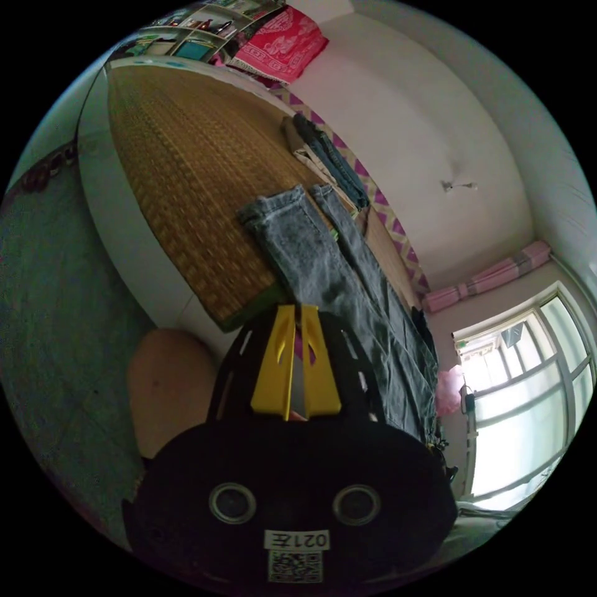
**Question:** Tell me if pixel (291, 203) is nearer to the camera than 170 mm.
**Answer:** no

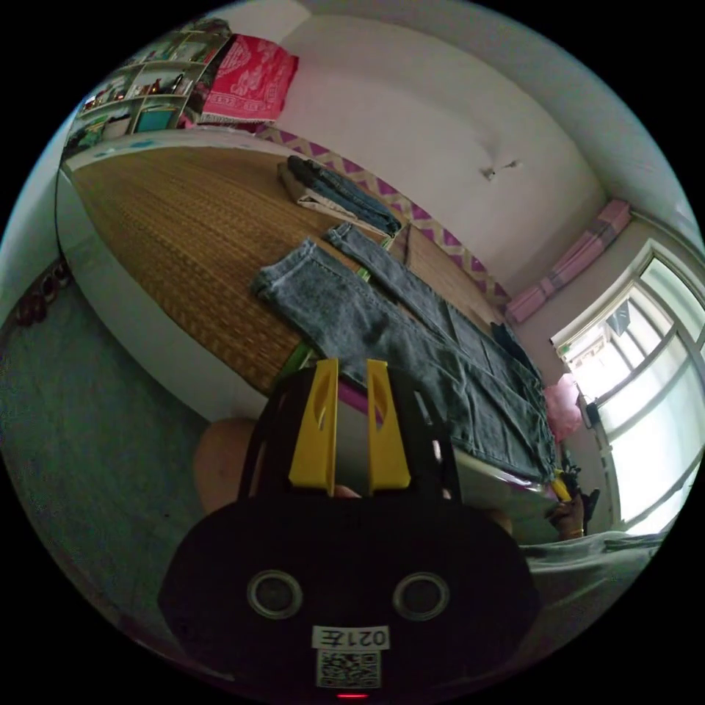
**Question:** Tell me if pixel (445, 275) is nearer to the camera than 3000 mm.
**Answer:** yes

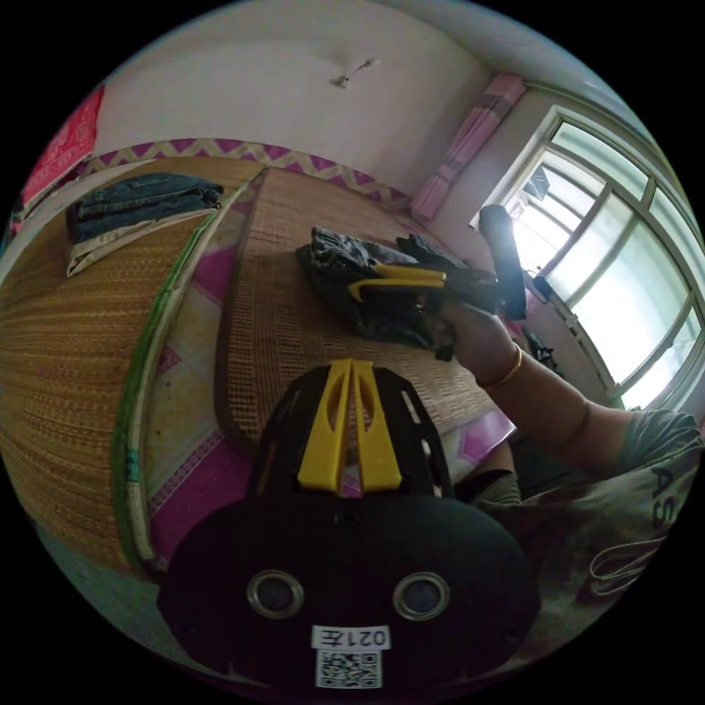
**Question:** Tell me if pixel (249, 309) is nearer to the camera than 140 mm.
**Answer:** no

